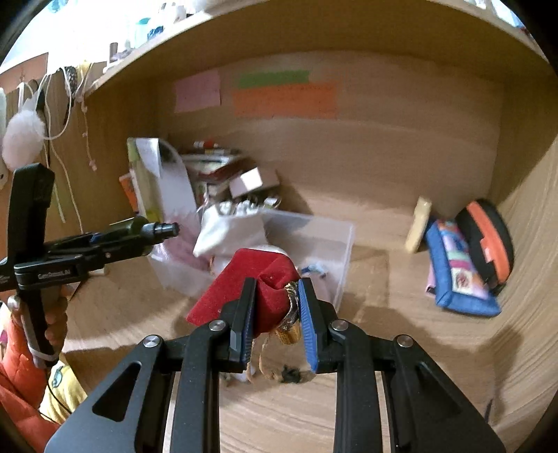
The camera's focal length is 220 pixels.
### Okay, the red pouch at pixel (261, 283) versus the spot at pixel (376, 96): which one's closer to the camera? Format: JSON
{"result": "red pouch at pixel (261, 283)"}

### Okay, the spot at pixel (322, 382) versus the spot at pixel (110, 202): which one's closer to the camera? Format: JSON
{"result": "spot at pixel (322, 382)"}

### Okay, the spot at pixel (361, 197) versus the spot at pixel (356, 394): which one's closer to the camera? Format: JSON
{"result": "spot at pixel (356, 394)"}

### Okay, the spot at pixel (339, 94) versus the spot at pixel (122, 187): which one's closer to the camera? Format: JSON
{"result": "spot at pixel (339, 94)"}

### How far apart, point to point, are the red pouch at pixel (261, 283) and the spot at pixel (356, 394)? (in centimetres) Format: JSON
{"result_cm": 7.9}

